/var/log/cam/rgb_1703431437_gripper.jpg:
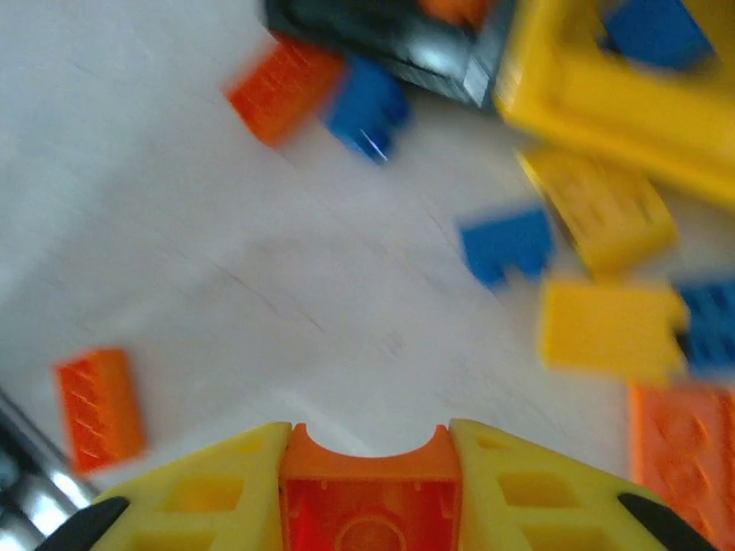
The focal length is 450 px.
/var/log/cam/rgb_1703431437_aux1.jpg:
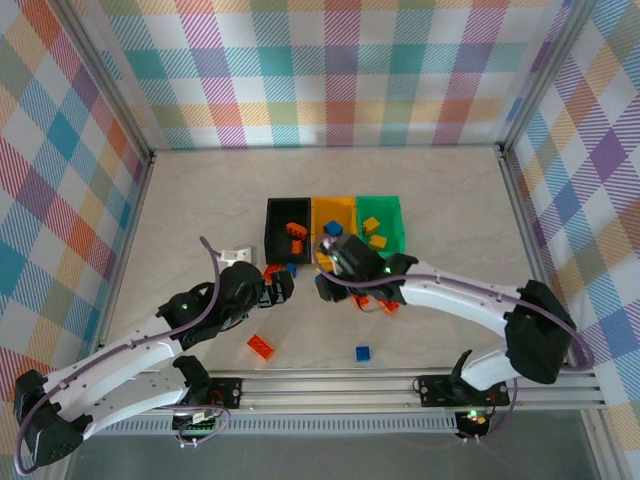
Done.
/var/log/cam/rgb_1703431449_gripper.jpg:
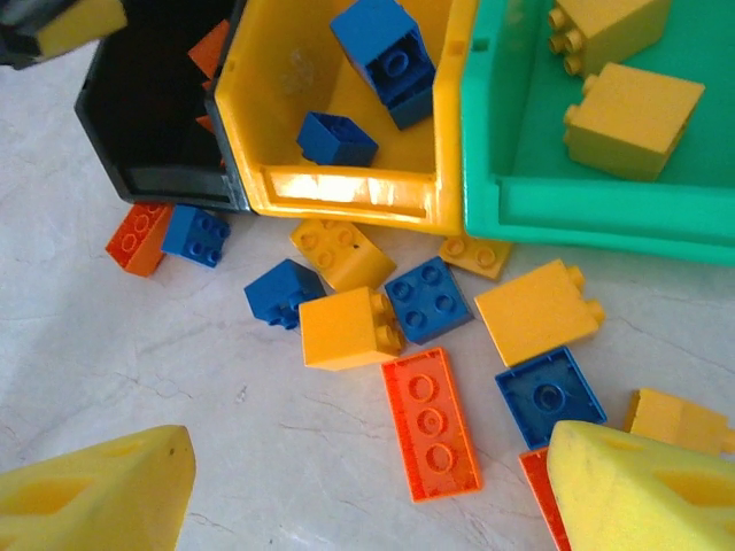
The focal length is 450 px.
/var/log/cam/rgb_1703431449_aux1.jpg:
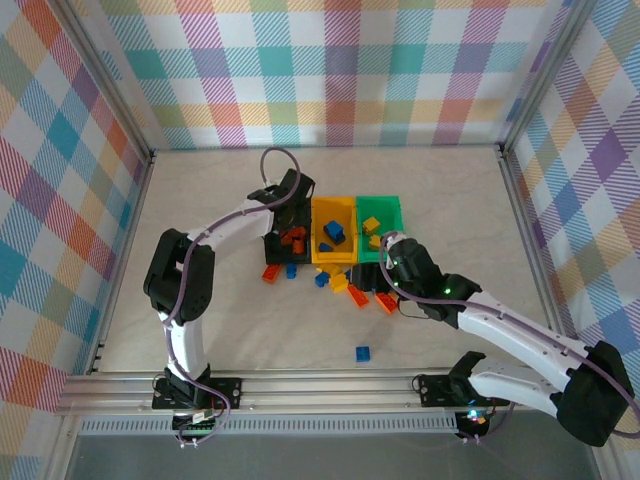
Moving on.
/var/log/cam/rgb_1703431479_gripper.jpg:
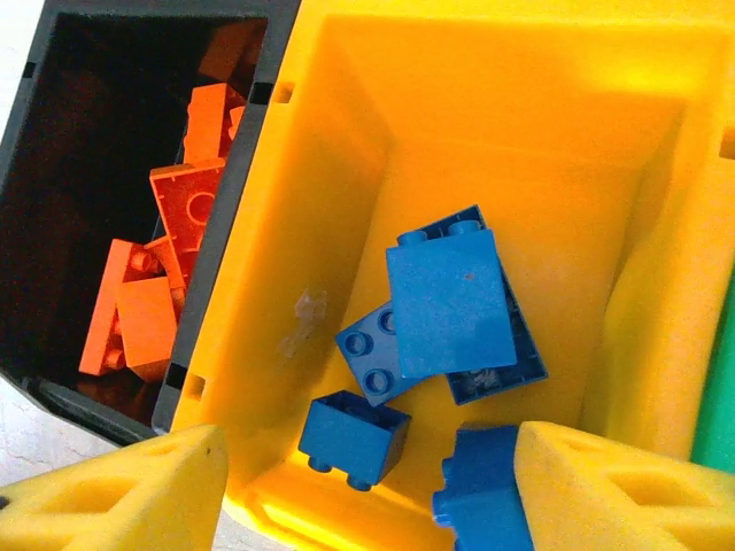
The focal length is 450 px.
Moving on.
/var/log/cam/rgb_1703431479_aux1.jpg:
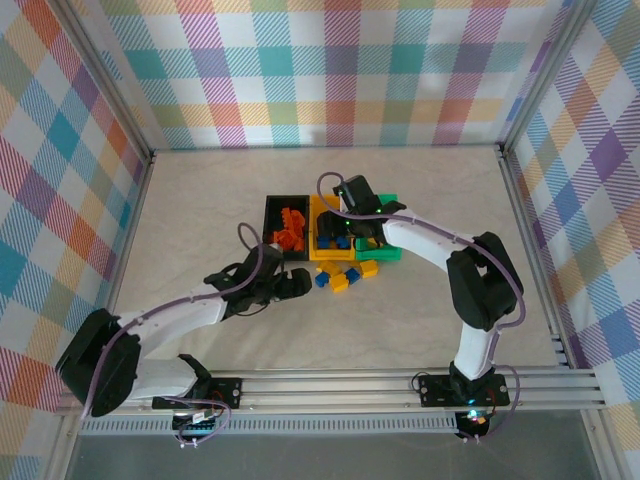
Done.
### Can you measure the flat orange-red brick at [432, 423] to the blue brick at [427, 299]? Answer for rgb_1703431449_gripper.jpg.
about 5.8 cm

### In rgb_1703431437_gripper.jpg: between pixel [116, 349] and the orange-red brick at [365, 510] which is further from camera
pixel [116, 349]

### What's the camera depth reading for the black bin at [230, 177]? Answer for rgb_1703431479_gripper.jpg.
about 13.6 cm

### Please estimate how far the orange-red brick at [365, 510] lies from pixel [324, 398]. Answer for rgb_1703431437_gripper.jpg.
about 14.4 cm

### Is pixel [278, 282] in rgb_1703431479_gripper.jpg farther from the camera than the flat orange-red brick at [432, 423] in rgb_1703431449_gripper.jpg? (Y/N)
N

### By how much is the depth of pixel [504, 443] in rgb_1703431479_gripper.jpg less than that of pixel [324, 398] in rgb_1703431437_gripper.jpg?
7.5 cm

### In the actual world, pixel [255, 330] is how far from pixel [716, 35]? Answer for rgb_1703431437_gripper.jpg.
about 23.2 cm

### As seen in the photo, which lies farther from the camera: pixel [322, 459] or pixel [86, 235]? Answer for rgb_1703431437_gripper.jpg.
pixel [86, 235]

